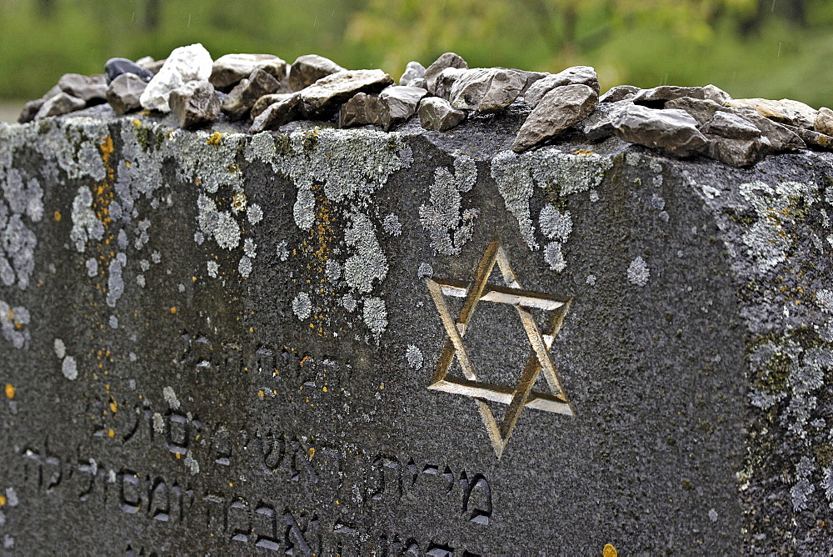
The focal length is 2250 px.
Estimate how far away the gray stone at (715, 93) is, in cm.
166.3
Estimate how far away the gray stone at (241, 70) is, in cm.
184.6
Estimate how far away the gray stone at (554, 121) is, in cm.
161.9
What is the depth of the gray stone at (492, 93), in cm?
166.9
